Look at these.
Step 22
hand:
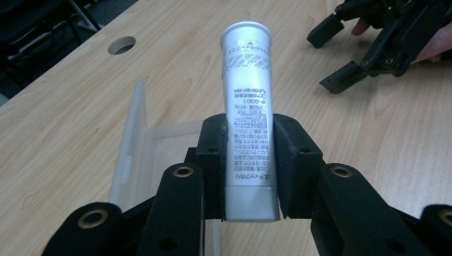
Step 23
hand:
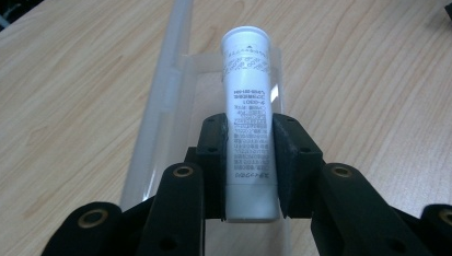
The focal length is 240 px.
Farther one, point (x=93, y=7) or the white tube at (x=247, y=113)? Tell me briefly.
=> Point (x=93, y=7), by depth.
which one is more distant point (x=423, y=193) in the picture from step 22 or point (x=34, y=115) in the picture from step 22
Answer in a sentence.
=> Point (x=34, y=115) in the picture from step 22 lies farther out.
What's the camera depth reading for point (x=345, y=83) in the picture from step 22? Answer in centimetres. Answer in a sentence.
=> Its depth is about 23.9 centimetres.
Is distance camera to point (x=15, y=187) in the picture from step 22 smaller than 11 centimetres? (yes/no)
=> no
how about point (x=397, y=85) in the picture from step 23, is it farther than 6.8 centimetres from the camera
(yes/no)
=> yes
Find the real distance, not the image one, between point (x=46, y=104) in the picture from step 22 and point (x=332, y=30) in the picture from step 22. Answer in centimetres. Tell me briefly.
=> roughly 39.9 centimetres
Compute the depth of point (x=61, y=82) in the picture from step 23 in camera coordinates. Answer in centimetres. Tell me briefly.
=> Roughly 22.7 centimetres from the viewpoint.
